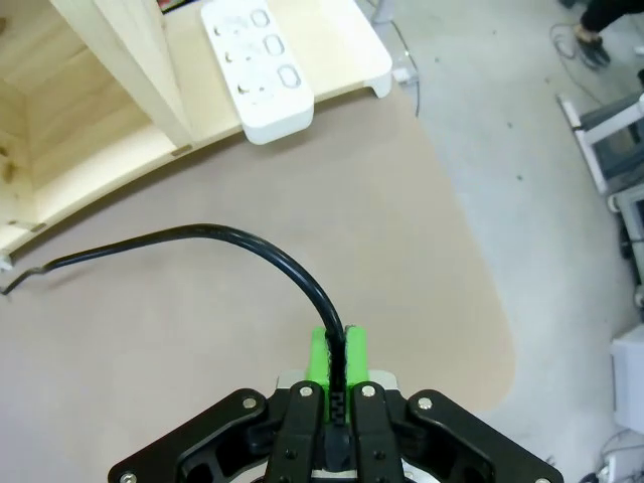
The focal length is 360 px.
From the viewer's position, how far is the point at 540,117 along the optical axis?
1.425 m

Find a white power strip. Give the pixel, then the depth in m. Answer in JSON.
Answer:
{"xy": [264, 75], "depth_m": 0.314}

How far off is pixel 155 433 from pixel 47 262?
0.253 meters

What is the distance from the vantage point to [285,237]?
39.2 centimetres

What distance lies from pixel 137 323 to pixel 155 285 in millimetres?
51

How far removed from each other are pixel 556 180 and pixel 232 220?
155.6cm

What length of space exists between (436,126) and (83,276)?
1365mm

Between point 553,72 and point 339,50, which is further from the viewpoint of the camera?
point 553,72

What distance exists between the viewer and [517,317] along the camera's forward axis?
1321 millimetres

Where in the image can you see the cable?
(232, 238)

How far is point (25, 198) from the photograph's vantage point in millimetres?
294

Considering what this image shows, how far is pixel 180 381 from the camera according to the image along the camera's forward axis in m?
0.372

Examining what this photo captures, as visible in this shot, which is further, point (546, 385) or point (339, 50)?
point (546, 385)

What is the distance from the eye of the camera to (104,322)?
0.372 meters

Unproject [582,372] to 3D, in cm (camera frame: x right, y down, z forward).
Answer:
(119.2, 56.6, 131.1)

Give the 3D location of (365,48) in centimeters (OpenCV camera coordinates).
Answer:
(4.8, -22.4, 36.4)

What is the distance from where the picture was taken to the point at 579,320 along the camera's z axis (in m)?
1.333

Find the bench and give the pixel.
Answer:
[303,333]

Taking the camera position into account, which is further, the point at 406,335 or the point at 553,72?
the point at 553,72

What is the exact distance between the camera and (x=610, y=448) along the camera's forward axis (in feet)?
4.194
